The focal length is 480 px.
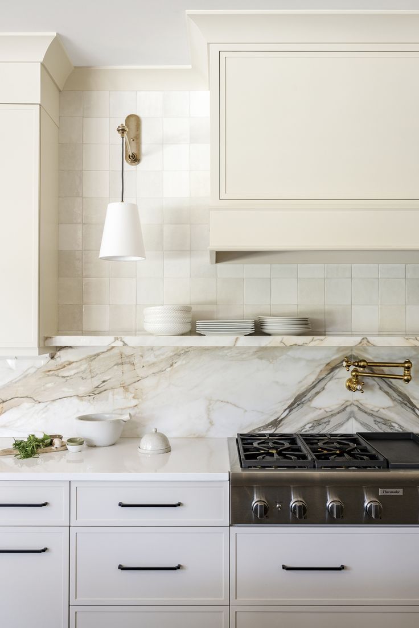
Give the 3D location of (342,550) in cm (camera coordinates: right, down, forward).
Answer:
(48, 85, 172)

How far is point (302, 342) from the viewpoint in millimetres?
1964

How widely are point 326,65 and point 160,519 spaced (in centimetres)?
182

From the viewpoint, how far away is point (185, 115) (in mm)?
2266

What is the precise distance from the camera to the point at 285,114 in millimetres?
1841

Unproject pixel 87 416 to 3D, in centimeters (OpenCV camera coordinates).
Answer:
(-56, 46, 218)

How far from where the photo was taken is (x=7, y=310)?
6.42ft

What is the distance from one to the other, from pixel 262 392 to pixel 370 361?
1.74ft

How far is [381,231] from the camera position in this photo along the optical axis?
6.05ft

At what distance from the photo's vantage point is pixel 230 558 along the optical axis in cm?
172

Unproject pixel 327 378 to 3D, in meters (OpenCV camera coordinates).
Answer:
(0.56, 0.31, 2.27)

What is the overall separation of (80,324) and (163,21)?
133 cm

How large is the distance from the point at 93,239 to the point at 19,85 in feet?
2.30

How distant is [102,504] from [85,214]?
1.30 meters

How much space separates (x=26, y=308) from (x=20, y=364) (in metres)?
0.42

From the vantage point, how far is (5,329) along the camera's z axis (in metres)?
1.95

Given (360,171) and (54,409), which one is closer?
(360,171)

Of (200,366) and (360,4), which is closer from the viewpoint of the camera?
(360,4)

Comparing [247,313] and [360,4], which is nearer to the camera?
[360,4]

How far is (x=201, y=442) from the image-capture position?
7.11 ft

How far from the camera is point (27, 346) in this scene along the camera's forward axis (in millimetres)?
1959
